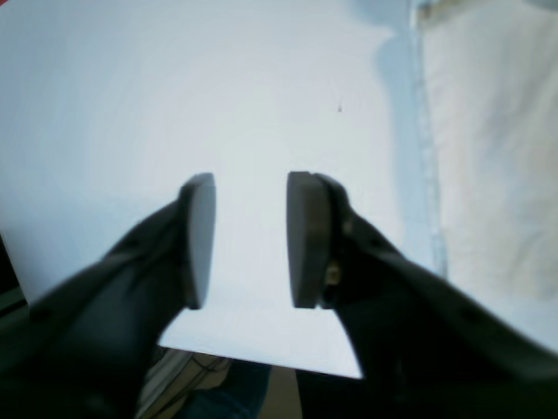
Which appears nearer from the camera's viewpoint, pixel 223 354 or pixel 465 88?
pixel 465 88

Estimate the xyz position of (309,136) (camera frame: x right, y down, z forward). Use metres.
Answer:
(0.019, -0.047, 0.206)

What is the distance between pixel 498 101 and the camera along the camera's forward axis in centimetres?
16.4

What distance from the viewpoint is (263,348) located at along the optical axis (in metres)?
0.27

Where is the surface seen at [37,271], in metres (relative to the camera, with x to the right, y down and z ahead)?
(-0.323, 0.083, 0.399)

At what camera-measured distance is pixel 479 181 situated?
0.18 meters

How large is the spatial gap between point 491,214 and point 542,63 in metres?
0.07

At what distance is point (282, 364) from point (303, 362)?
0.02 m

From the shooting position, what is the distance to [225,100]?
221 mm

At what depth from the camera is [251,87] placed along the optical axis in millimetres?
211

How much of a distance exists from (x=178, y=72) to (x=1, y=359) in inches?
8.80

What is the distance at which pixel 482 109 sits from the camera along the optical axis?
16.7 cm

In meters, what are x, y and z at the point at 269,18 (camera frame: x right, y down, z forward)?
(-0.006, -0.117, 0.195)

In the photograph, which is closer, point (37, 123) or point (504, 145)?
point (504, 145)

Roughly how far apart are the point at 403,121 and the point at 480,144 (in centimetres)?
4.0

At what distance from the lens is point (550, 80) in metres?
0.15

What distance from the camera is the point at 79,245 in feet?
1.13

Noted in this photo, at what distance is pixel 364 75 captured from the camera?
0.18m

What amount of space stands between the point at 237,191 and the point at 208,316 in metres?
0.13

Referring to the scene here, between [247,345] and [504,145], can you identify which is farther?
[247,345]

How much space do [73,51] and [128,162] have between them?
106 mm
